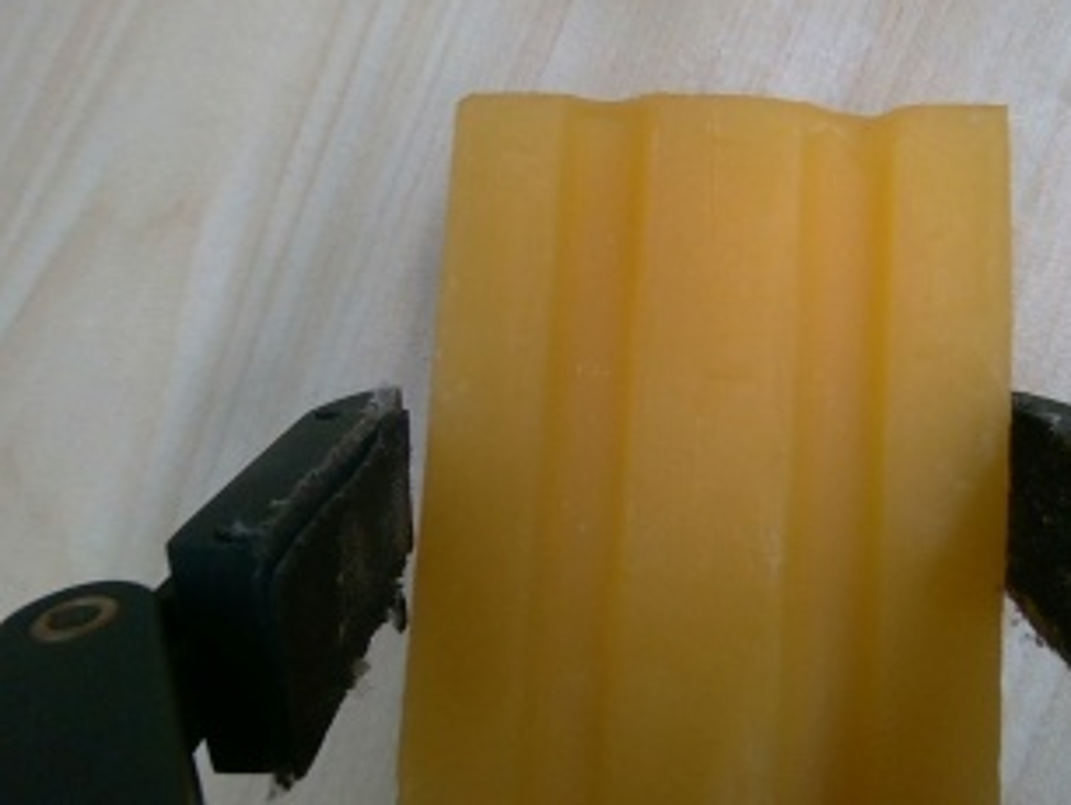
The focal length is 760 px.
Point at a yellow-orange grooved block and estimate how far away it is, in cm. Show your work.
Position in the image: (708, 453)
Endpoints: (428, 446), (1006, 460)
Apparent size = √((1006 - 428)² + (460 - 446)²) = 578 px
Real size ≈ 6.0 cm
Depth = focal length × real size / apparent size = 760 × 6.0 / 578 = 7.9 cm
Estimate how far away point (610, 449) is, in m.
0.082
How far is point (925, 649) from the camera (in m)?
0.077
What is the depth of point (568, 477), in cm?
7.9
